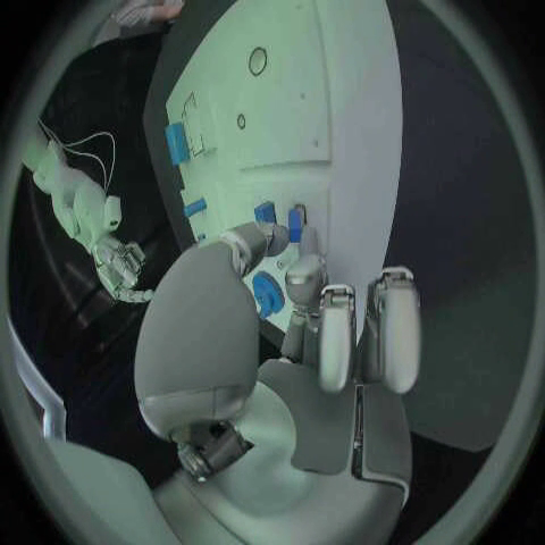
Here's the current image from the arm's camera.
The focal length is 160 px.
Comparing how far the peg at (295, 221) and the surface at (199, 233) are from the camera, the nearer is the peg at (295, 221).
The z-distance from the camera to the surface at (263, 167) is 14.5 cm.
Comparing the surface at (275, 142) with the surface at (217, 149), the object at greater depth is the surface at (217, 149).
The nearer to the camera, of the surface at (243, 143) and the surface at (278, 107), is the surface at (278, 107).
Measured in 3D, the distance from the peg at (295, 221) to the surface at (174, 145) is 24.1 cm.
